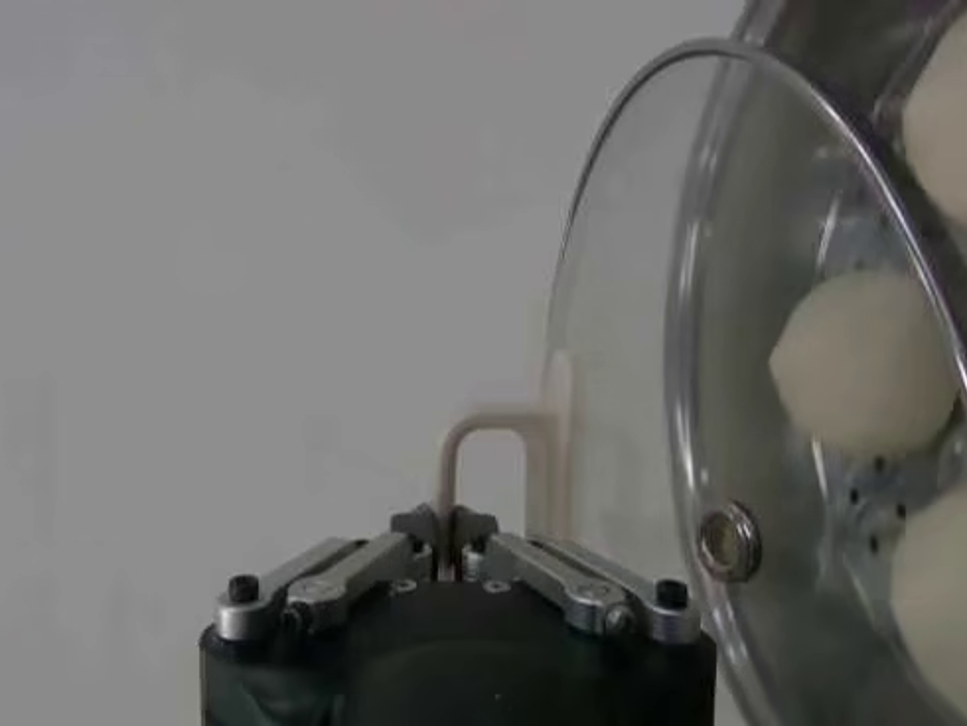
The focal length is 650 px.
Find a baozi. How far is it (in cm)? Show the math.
Location: (865, 362)
Edge pixels: (829, 279), (893, 456)
Size in the image = √((893 − 829)² + (456 − 279)²) = 188 px
Real size ≈ 7.2 cm
Depth = focal length × real size / size in the image = 650 × 7.2 / 188 = 24.9 cm
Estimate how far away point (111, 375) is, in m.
0.563
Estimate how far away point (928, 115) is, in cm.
18.2
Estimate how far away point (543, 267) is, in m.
0.556
